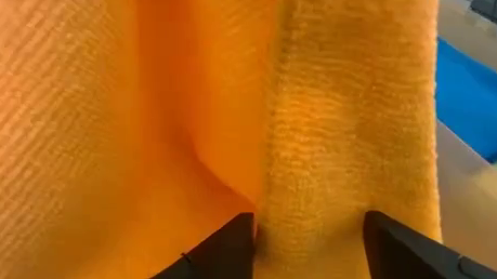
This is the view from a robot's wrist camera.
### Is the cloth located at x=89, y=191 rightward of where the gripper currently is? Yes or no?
No.

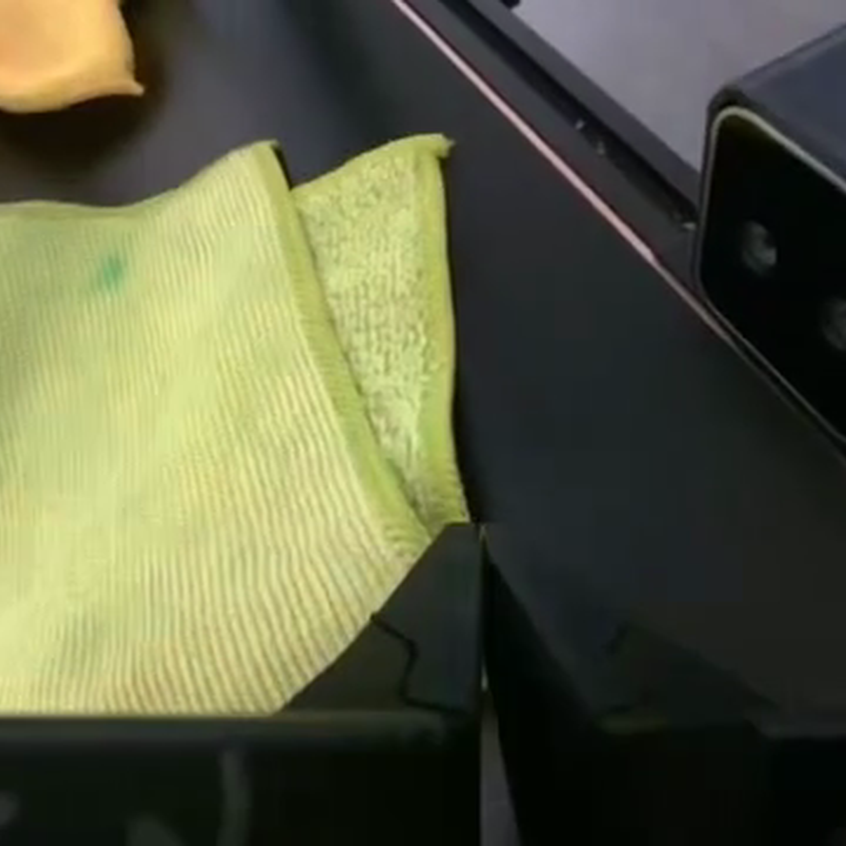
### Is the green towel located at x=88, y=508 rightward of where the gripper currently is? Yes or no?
No.

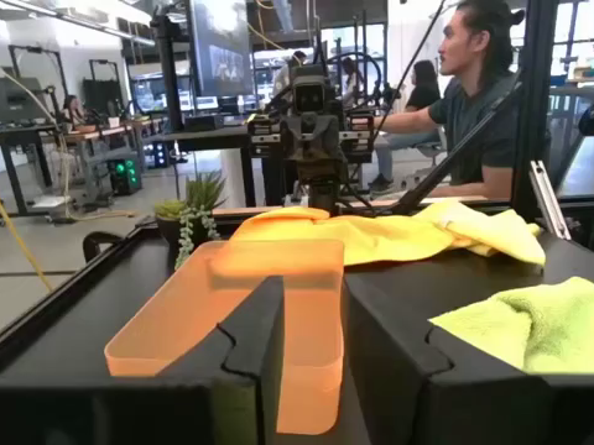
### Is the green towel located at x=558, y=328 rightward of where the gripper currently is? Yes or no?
Yes.

